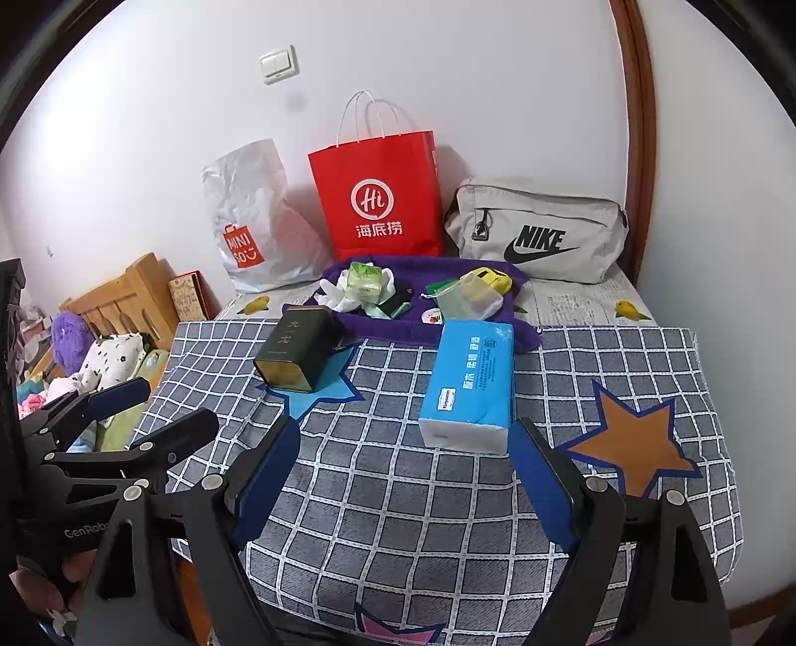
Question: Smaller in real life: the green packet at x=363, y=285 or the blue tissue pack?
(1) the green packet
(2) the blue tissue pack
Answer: 1

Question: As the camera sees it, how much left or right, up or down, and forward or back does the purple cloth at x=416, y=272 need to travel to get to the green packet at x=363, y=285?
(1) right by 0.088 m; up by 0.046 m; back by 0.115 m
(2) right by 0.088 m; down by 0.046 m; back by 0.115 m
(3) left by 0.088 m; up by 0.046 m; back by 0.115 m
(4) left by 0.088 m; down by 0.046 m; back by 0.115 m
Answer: 4

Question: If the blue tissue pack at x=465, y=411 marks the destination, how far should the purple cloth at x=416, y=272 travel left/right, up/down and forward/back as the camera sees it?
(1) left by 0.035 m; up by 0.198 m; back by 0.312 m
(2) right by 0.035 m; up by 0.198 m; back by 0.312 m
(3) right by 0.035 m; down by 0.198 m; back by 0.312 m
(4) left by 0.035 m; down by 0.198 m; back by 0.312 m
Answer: 3

